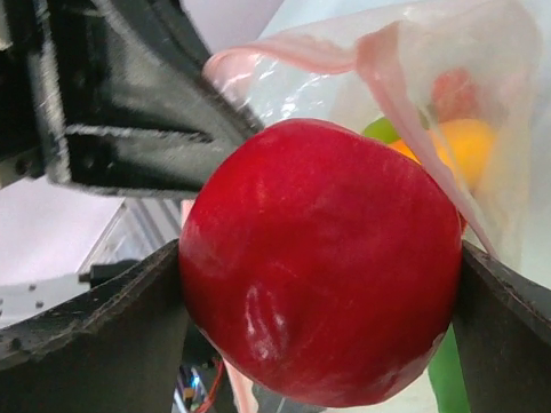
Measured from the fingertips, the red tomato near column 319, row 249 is 4.4 centimeters away.
